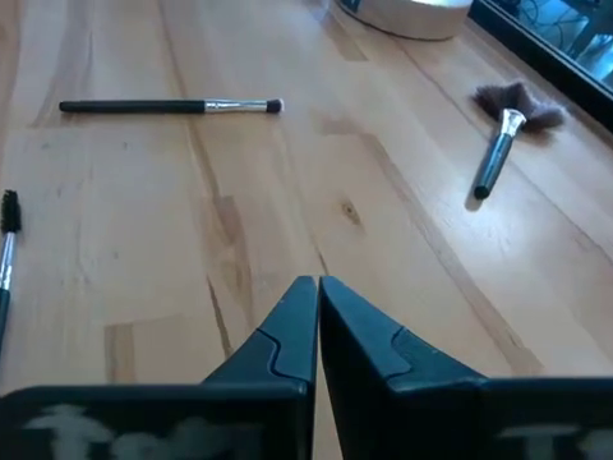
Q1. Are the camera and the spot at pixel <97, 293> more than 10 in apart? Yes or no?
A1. No.

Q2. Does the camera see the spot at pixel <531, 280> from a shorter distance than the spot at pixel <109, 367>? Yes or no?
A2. No.

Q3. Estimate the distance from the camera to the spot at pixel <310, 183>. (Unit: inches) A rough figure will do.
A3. 9

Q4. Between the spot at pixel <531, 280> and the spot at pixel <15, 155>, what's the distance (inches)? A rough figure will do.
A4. 11

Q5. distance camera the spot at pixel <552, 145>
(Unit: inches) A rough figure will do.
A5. 13

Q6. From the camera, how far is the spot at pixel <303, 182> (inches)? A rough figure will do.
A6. 9

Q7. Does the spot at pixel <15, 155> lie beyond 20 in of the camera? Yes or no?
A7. No.

